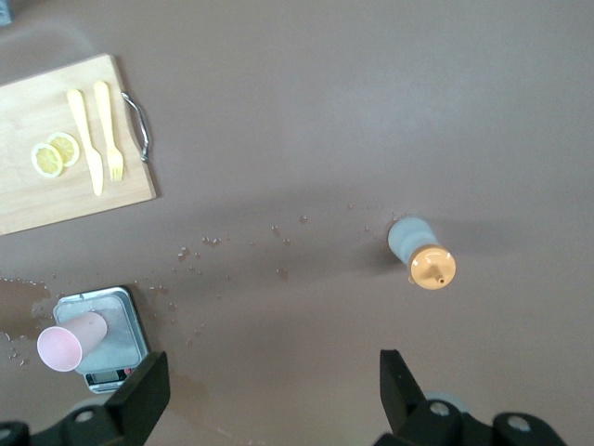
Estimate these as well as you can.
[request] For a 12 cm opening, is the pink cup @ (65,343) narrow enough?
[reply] Yep.
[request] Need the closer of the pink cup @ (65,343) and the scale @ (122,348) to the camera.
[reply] The pink cup.
